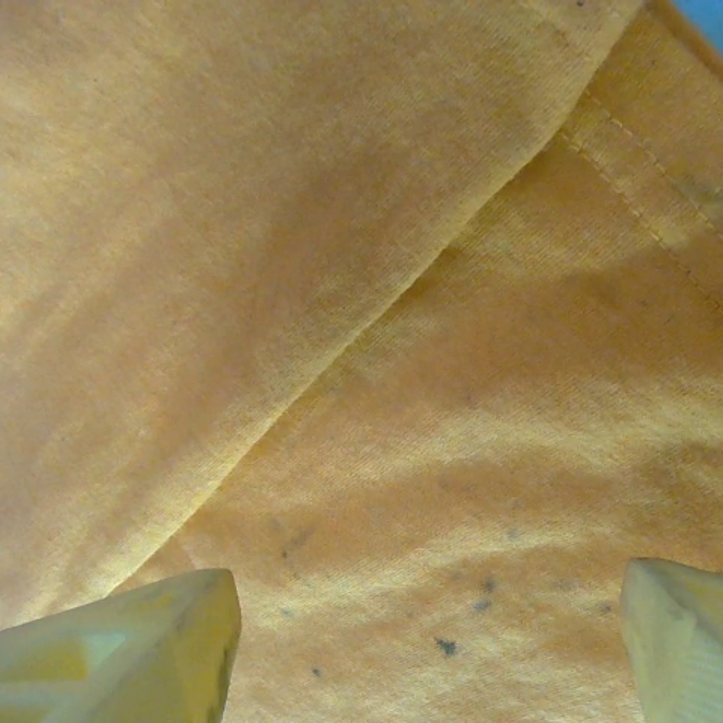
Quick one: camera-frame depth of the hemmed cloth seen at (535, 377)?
about 4.2 inches
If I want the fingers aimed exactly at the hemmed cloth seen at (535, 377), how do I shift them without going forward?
right by 0.8 inches; up by 1.0 inches
